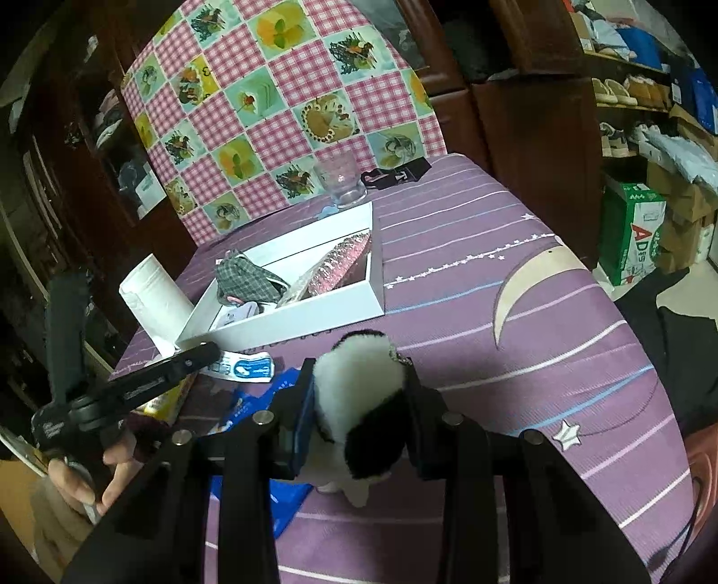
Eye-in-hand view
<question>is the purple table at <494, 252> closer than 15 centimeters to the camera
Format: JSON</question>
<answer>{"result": false}</answer>
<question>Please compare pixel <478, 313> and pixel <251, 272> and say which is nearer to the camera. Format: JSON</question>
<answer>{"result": "pixel <478, 313>"}</answer>
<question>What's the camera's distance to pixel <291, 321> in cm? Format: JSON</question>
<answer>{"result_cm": 25.5}</answer>
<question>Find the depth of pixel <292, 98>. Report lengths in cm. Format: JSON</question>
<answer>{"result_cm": 46.4}</answer>
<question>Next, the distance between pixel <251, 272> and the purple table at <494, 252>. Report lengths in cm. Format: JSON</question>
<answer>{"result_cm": 28.2}</answer>
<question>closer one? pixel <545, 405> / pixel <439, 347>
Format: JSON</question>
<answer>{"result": "pixel <545, 405>"}</answer>
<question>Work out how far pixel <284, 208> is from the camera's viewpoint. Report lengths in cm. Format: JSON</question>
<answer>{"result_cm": 69.2}</answer>
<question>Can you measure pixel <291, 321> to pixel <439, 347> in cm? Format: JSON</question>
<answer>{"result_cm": 13.6}</answer>
